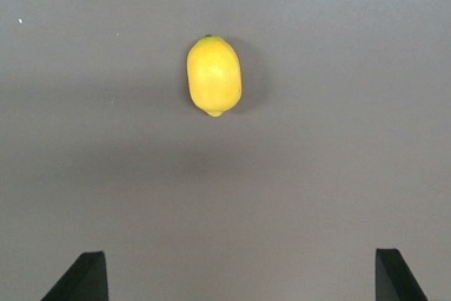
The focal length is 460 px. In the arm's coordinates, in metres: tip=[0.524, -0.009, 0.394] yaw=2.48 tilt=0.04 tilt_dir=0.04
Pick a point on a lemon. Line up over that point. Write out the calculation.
Lemon: at (214, 77)
Spot straight below the gripper: (268, 94)
Gap right in the image ≈ -0.057 m
Gap up in the image ≈ 0.028 m
Image right, in the arm's axes = (cos(yaw), sin(yaw)) = (cos(2.48), sin(2.48)) = (-0.789, 0.614)
Image up, in the arm's axes = (-sin(yaw), cos(yaw)) = (-0.614, -0.789)
Move = gap right × image right + gap up × image up = -0.057 × (-0.789, 0.614) + 0.028 × (-0.614, -0.789) = (0.028, -0.057) m
Goal = tip + move = (0.524, -0.009) + (0.028, -0.057) = (0.552, -0.066) m
Length of the move = √(0.028² + (-0.057)²) = 0.064 m
Lined up already (within 0.02 m)? 0.064 ≥ 0.02, so no
